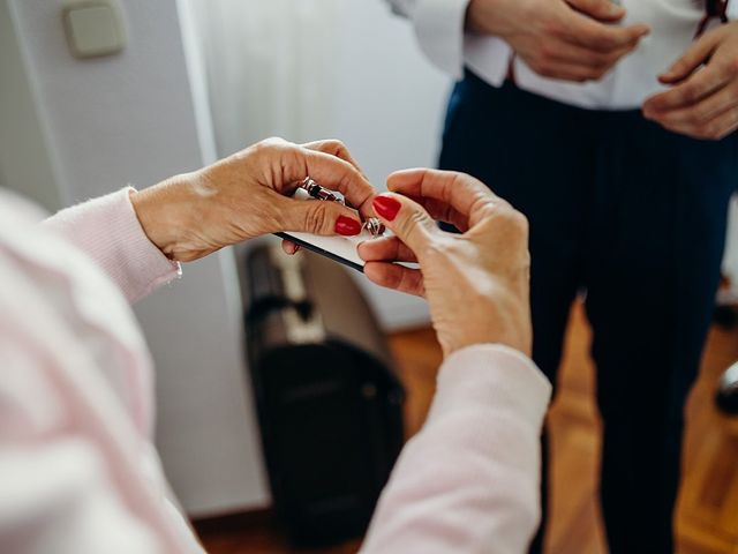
**camera to the black suitcase distance pls
Report lengths in m. Round it.**
1.5 m

**camera to pixel <733, 176> distance pls
Report lengths in m. Round it.**
1.2 m

**camera to pixel <341, 211> distance pls
Report lengths in m. Round it.**
0.9 m

**camera to pixel <361, 27> distance pls
Report lengths in m. Round it.**
1.9 m

**camera to pixel <251, 51> distance pls
Report lengths in m. Round it.**
1.7 m

**Give me the direct distance from pixel <251, 51> to the black suitcase @ <321, 392>. Report lengths in m. Round it.**
0.6 m

**How far is pixel <341, 211> away from pixel <361, 27>, in m? Round it.**
1.1 m

